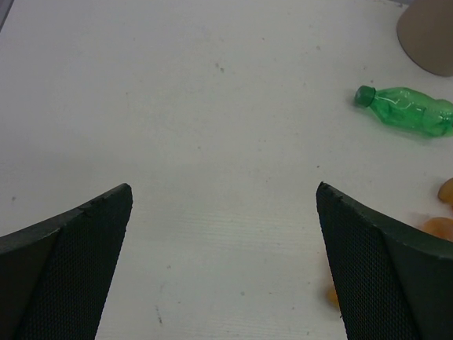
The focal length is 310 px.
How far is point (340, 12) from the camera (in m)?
0.564
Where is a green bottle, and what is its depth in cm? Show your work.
Location: (402, 107)
Edge pixels: (402, 128), (414, 90)
Size in pixels = √((414 - 402)² + (128 - 90)²) = 40 px
Physical size ≈ 5.9 cm
Depth = focal length × physical size / size in pixels = 310 × 5.9 / 40 = 45.7 cm
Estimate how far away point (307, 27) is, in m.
0.532
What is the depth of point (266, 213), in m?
0.402
